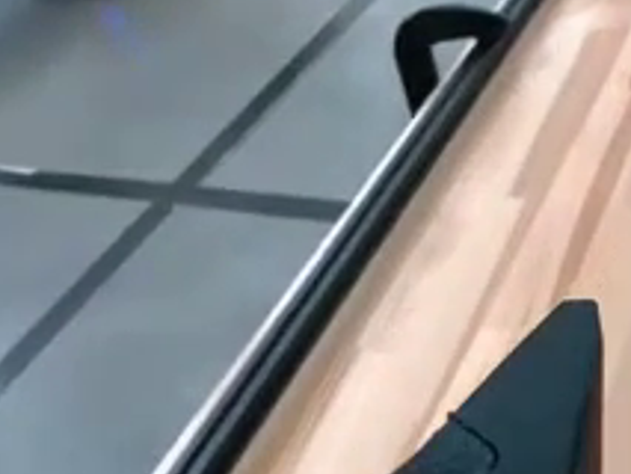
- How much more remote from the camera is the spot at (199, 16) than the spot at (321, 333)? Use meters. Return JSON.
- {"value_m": 2.73}
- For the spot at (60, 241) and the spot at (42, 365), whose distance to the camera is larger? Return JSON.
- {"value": "spot at (60, 241)"}
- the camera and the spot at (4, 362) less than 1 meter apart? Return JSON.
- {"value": false}
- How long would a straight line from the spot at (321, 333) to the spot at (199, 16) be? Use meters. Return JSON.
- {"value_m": 2.86}
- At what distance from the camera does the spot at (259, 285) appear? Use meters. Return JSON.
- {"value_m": 2.10}
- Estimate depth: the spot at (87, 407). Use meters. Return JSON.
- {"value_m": 1.99}
